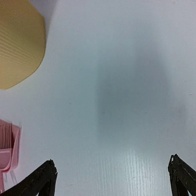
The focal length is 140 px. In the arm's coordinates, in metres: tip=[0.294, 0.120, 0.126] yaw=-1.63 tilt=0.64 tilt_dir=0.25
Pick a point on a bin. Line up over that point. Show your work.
Bin: pixel (9, 41)
Going straight down, the gripper lands at: (130, 141)
Offset right in the image: about -0.185 m
Offset up in the image: about 0.163 m
Image right, in the arm's axes = (cos(yaw), sin(yaw)) = (cos(-1.63), sin(-1.63)) = (-0.059, -0.998)
Image up, in the arm's axes = (-sin(yaw), cos(yaw)) = (0.998, -0.059)
Move = offset right * image right + offset up * image up = -0.185 * (-0.059, -0.998) + 0.163 * (0.998, -0.059) = (0.174, 0.175) m
New position = tip + move = (0.294, 0.120) + (0.174, 0.175) = (0.468, 0.295) m
Distance to move = sqrt(0.174^2 + 0.175^2) = 0.247 m
Lined up to begin with (within 0.02 m)? 0.247 >= 0.02, so no
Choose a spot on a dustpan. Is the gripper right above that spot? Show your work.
Dustpan: pixel (16, 141)
Going straight down, the gripper lands at: (130, 141)
Offset right in the image: about -0.265 m
Offset up in the image: about -0.021 m
Image right, in the arm's axes = (cos(yaw), sin(yaw)) = (cos(-1.63), sin(-1.63)) = (-0.059, -0.998)
Image up, in the arm's axes = (-sin(yaw), cos(yaw)) = (0.998, -0.059)
Move = offset right * image right + offset up * image up = -0.265 * (-0.059, -0.998) + (-0.021) * (0.998, -0.059) = (-0.005, 0.266) m
New position = tip + move = (0.294, 0.120) + (-0.005, 0.266) = (0.289, 0.386) m
Distance to move = sqrt((-0.005)^2 + 0.266^2) = 0.266 m
Lined up (within 0.02 m)? 0.266 >= 0.02, so no
